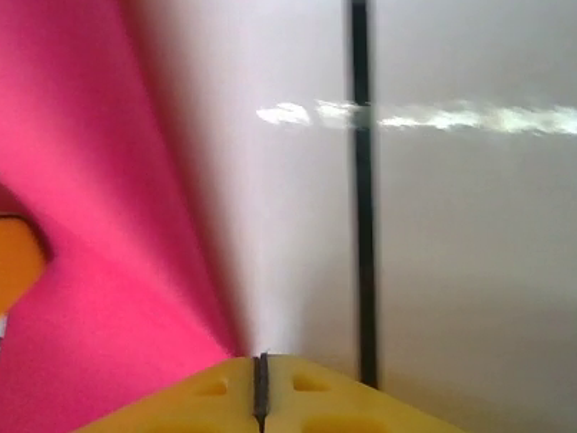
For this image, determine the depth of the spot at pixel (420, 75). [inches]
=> approx. 3.0 in
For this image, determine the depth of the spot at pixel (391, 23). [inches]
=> approx. 3.0 in
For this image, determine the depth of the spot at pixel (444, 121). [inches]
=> approx. 3.0 in
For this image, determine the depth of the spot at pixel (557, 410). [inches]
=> approx. 3.0 in
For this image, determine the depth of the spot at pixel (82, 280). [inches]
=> approx. 5.0 in
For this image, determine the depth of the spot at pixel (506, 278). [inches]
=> approx. 3.0 in
